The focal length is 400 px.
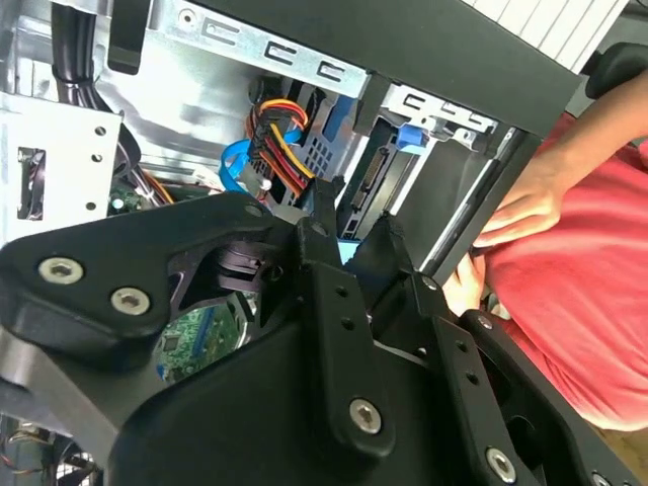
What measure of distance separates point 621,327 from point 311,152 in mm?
653

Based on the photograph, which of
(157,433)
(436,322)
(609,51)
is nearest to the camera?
(157,433)

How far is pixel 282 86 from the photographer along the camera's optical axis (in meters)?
0.288

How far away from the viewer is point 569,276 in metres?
0.689

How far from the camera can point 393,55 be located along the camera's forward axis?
0.523 ft

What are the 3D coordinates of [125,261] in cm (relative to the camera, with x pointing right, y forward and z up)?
(-3.6, 7.3, -0.4)

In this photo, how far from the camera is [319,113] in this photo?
249mm

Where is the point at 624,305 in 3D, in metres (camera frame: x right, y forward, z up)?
(0.482, 0.633, -0.102)

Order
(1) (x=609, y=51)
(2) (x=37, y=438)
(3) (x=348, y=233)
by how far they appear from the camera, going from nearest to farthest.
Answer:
(3) (x=348, y=233) < (2) (x=37, y=438) < (1) (x=609, y=51)

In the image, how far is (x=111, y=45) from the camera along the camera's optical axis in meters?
0.118

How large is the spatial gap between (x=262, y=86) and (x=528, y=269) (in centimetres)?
64.9

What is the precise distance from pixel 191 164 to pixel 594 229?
64.9cm

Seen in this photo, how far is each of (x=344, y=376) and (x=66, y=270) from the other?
0.162 ft

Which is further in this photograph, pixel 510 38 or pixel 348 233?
pixel 348 233

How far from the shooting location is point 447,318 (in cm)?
11.2

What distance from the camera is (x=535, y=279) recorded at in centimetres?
73.6

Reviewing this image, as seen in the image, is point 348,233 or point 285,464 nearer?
point 285,464

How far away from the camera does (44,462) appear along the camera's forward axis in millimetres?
333

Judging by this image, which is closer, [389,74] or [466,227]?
[389,74]

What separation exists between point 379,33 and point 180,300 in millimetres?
122

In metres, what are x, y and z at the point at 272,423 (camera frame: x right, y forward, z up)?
(-0.008, 0.063, -0.029)

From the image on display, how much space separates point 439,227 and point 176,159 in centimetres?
21.5

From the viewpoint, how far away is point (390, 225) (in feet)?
0.485
